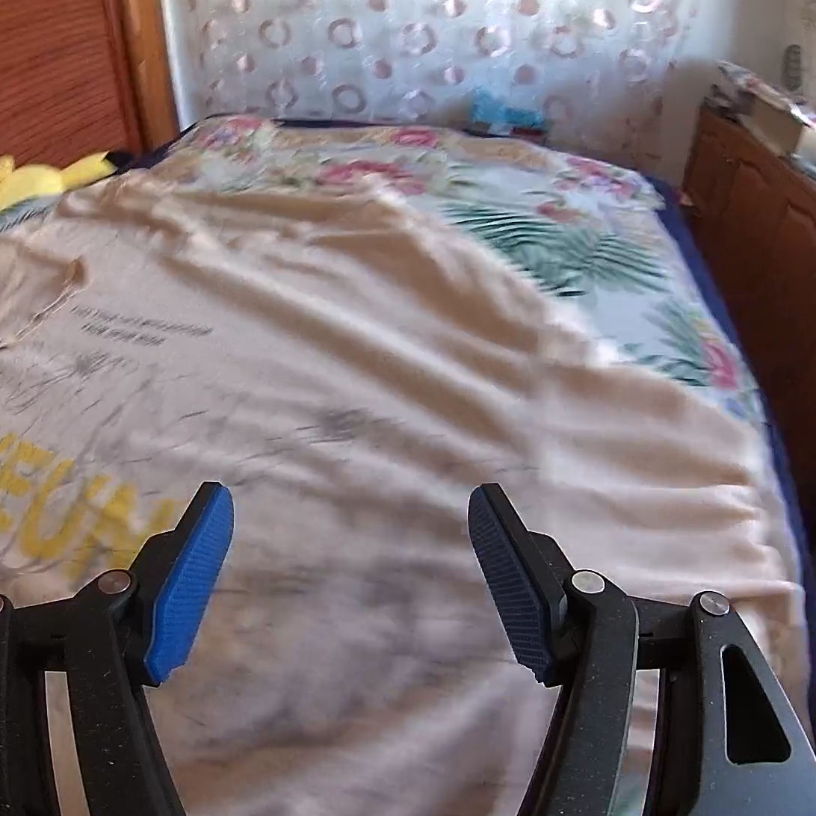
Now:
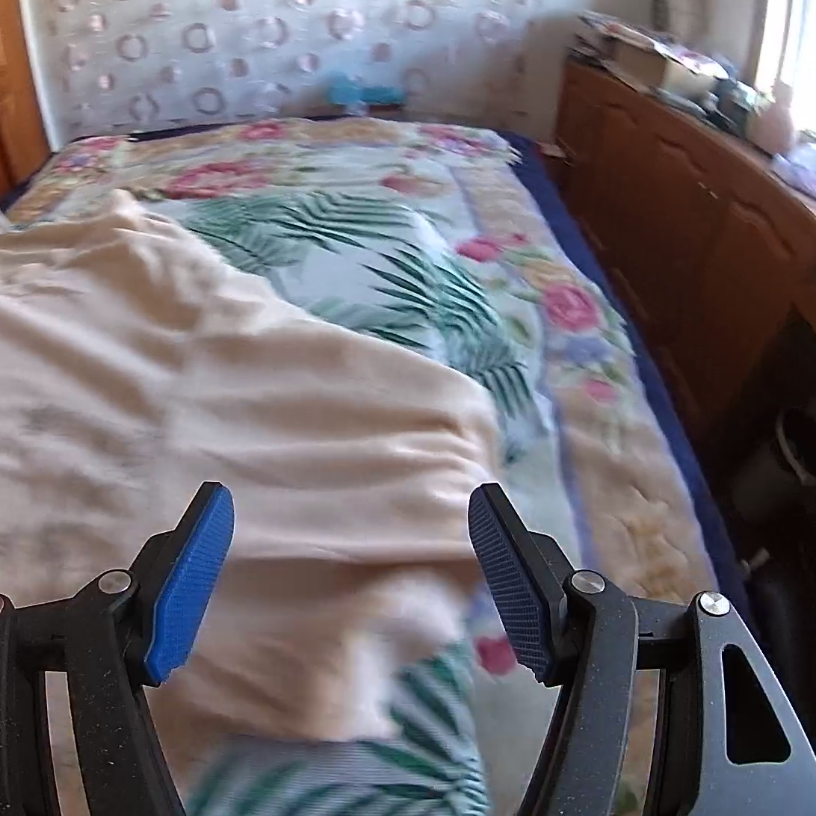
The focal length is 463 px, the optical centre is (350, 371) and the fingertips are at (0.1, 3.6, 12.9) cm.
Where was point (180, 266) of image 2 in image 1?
[490, 277]
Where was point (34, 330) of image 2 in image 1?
[298, 312]
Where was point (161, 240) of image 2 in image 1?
[446, 241]
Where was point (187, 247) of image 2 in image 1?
[482, 256]
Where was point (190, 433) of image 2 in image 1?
[560, 467]
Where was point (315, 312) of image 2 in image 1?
[626, 353]
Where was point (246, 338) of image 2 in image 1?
[597, 373]
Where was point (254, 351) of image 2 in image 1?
[605, 388]
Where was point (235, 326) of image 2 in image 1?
[582, 358]
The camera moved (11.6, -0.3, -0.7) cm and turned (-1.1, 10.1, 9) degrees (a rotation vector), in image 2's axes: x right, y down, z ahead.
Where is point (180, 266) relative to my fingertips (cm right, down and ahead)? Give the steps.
Same point in image 1: (490, 277)
Lens distortion: too large to triangulate
Depth by eye ≈ 24.5 cm
Right of the camera ≈ -9.6 cm
Down from the camera ≈ -6.0 cm
Offset = (right, down, depth) - fingertips = (-9.6, -6.0, 24.5) - (0.1, 3.6, 12.9) = (-9.7, -9.6, 11.6) cm
Between the fingers? no
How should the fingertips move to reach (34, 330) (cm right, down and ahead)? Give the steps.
Same point in image 1: (298, 312)
Lens distortion: too large to triangulate
Depth by eye ≈ 22.6 cm
Right of the camera ≈ -18.7 cm
Down from the camera ≈ -2.4 cm
Offset = (right, down, depth) - fingertips = (-18.7, -2.4, 22.6) - (0.1, 3.6, 12.9) = (-18.8, -6.0, 9.7) cm
Between the fingers? no
